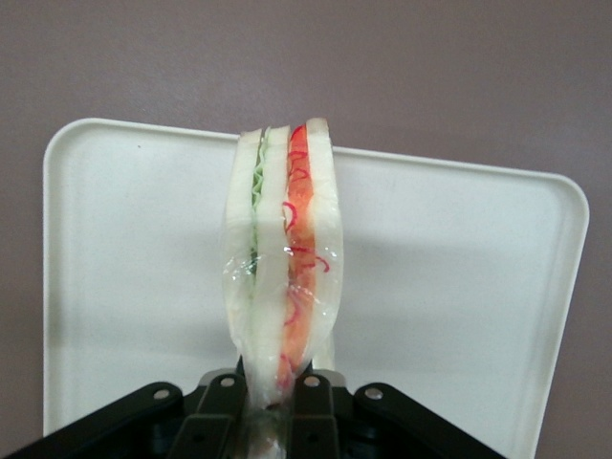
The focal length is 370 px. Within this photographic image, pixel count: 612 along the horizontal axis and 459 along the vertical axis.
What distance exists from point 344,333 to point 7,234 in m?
0.249

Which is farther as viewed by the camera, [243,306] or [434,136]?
[434,136]

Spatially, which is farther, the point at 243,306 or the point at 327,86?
the point at 327,86

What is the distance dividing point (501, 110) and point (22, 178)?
337 mm

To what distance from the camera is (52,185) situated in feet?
0.807

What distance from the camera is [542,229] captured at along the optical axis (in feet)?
0.922

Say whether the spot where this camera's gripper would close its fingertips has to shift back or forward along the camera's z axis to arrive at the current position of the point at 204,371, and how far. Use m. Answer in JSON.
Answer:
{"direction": "forward", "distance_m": 0.116}

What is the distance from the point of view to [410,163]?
265mm

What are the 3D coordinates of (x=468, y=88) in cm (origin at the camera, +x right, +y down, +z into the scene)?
(11.3, -10.4, 26.2)

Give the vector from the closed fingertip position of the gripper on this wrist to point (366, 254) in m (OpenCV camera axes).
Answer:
(0.055, -0.037, 0.110)

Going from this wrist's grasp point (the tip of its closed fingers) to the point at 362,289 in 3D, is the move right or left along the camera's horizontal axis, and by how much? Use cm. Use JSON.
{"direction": "right", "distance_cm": 5.3}

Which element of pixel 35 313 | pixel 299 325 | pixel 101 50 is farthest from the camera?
pixel 35 313

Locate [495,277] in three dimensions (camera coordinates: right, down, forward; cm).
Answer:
(14.4, 3.3, 28.4)

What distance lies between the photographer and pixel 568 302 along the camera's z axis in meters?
0.285

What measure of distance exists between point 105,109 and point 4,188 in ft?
0.288

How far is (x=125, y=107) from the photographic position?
9.72 inches

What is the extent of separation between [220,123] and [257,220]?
0.133m

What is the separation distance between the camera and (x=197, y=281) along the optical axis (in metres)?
0.267

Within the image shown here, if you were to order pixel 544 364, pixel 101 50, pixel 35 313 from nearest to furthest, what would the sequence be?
pixel 101 50 < pixel 35 313 < pixel 544 364

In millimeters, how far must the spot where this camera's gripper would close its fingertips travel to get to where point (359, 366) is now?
143

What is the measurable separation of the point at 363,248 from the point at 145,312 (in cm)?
16.5

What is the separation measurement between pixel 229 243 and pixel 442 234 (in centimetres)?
18.4

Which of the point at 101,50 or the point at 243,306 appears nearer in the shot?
the point at 243,306

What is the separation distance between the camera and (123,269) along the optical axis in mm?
262

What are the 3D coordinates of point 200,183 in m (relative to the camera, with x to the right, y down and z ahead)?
(-0.075, -0.036, 0.256)

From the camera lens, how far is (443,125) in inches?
10.41

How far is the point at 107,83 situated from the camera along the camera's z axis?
0.244m
